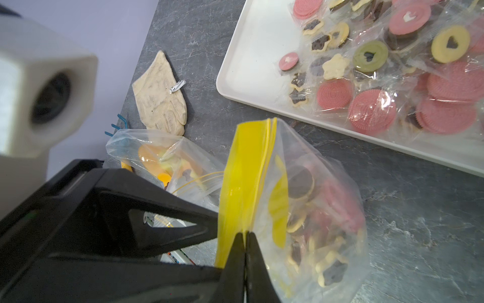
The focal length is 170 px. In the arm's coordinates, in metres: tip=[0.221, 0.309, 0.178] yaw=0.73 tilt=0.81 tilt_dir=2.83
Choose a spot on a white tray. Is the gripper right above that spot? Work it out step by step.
White tray: pixel (266, 36)
Going straight down, the gripper lands at: (298, 210)
Gap right in the image ≈ -0.039 m
Gap up in the image ≈ 0.273 m
Image right, in the arm's axes = (cos(yaw), sin(yaw)) = (cos(0.73), sin(0.73)) = (0.745, 0.667)
Image up, in the arm's axes = (-sin(yaw), cos(yaw)) = (-0.667, 0.745)
Move = gap right × image right + gap up × image up = -0.039 × (0.745, 0.667) + 0.273 × (-0.667, 0.745) = (-0.211, 0.177) m
Goal = tip + move = (0.221, 0.309) + (-0.211, 0.177) = (0.010, 0.486) m
Distance to move = √((-0.211)² + 0.177²) = 0.275 m
Lined up (within 0.02 m)? 0.275 ≥ 0.02, so no
